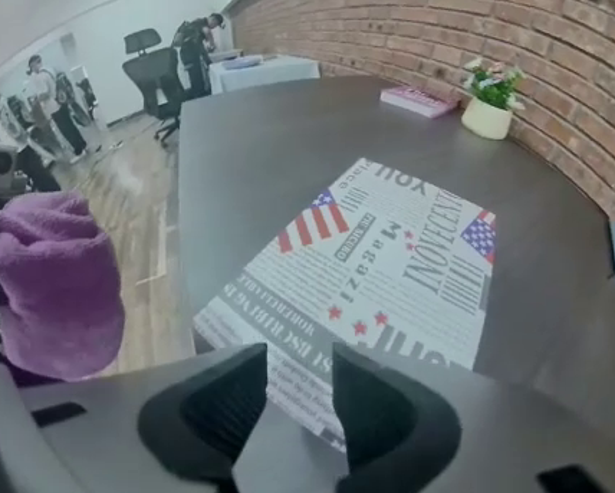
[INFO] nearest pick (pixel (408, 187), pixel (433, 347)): Pixel (433, 347).
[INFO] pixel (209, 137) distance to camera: 387 millimetres.
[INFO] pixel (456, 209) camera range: 200 millimetres.
